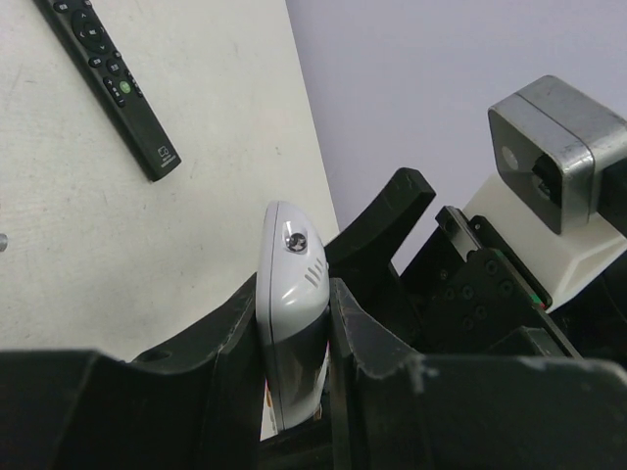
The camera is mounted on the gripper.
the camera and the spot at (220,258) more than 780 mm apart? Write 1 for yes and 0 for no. 0
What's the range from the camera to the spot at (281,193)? 538 mm
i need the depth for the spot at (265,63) 559 mm
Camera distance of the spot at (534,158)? 127 mm
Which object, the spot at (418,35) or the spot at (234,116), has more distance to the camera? the spot at (418,35)
